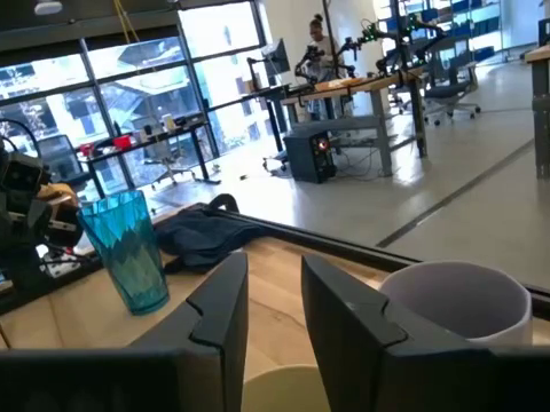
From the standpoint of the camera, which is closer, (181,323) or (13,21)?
(181,323)

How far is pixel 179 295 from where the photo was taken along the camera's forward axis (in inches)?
20.76

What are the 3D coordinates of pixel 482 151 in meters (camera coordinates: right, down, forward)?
(1.975, -0.521, 3.694)

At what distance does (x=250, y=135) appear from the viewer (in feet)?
17.659

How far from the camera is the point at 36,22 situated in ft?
13.363

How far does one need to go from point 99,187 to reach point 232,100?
6.857 ft

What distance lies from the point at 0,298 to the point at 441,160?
3805mm

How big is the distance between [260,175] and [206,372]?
4.837 m

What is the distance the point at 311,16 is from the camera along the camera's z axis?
4.565 m

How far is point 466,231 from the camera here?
7.696ft

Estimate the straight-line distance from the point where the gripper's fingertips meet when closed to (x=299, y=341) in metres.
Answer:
0.297

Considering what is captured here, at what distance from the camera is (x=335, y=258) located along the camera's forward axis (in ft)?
1.740

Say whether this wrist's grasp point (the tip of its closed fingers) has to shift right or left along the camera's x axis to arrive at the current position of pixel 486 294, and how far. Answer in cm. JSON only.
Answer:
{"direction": "right", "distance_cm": 14.1}

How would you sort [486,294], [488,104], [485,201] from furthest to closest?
1. [488,104]
2. [485,201]
3. [486,294]

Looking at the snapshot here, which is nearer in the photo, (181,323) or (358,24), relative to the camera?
(181,323)

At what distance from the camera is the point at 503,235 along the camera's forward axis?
2.211 m

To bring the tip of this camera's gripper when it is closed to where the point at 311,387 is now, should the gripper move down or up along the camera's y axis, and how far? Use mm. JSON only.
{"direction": "down", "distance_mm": 65}

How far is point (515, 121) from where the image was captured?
173.39 inches

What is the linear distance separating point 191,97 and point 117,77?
97.4 centimetres

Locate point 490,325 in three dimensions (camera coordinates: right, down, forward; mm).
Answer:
(145, 81, 261)

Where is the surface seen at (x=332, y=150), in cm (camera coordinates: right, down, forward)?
(63.4, -62.1, 422.6)

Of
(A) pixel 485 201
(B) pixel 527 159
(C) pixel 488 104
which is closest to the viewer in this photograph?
(A) pixel 485 201

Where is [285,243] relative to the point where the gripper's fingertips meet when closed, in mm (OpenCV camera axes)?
(14, 43, 508)

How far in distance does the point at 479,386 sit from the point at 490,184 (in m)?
3.315

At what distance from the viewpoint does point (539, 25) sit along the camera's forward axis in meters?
4.229

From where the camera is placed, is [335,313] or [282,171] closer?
[335,313]

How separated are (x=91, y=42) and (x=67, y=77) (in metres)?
0.512
